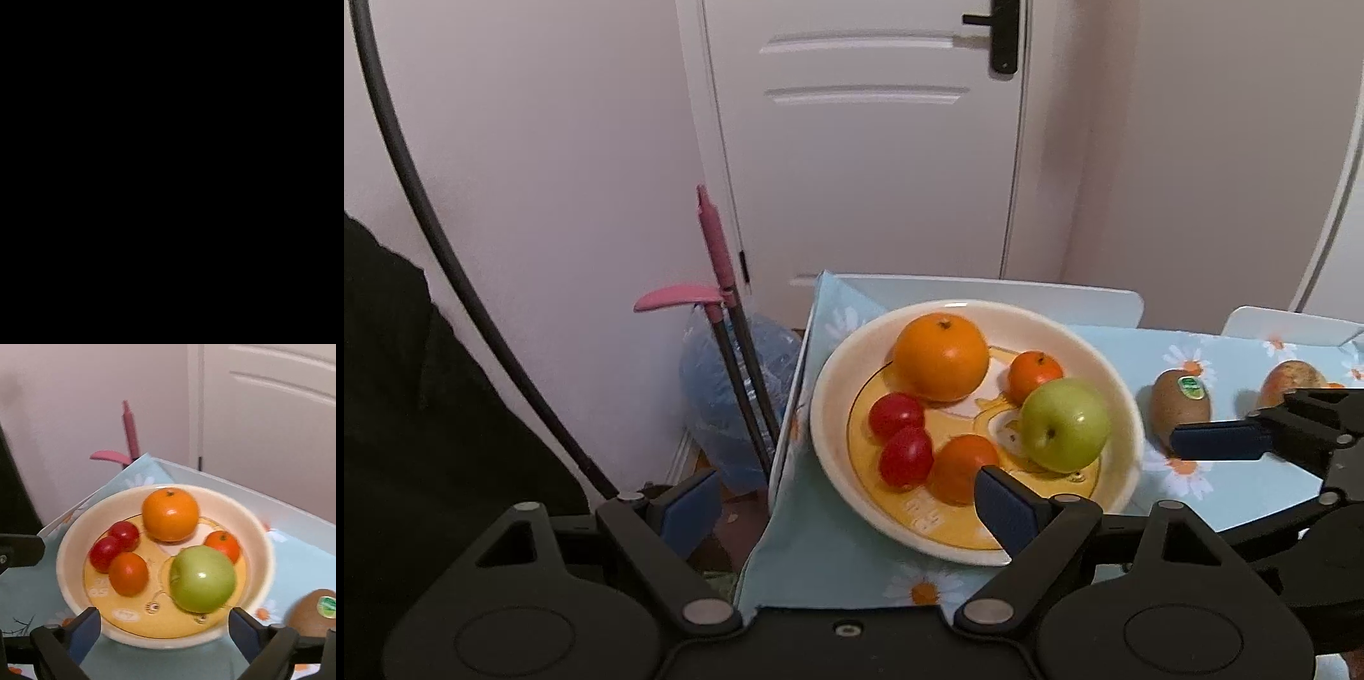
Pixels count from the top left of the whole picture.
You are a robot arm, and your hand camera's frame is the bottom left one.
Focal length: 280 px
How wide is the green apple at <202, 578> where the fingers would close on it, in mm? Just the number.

53

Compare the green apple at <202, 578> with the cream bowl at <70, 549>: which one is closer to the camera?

green apple

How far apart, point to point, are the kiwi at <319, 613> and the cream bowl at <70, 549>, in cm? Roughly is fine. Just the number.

23

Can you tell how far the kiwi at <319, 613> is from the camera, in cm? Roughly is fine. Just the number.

19

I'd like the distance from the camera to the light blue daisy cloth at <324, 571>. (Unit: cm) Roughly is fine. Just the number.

26

